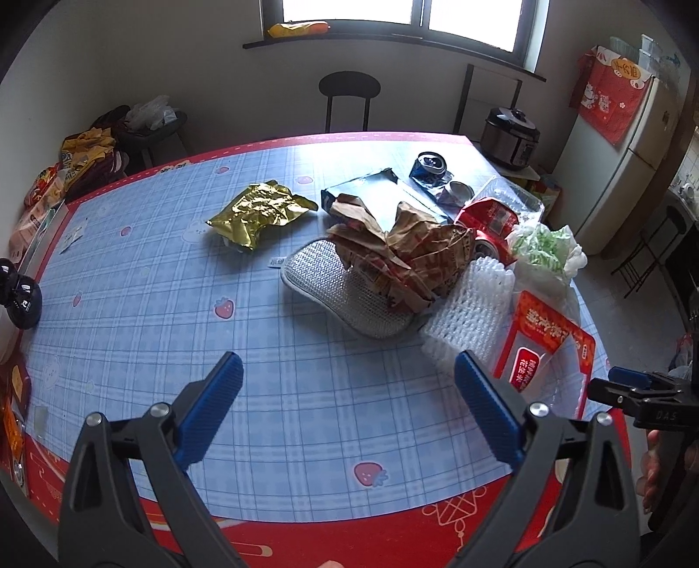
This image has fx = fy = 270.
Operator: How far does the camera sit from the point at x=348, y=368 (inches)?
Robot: 9.9 inches
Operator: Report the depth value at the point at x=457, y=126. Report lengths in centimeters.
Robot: 121.7 centimeters
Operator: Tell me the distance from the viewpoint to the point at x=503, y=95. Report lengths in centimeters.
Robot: 103.6 centimeters
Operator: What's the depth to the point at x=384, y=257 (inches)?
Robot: 9.3 inches
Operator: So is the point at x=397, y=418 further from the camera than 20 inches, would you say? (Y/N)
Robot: N
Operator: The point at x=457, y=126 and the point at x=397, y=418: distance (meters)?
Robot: 1.492 meters
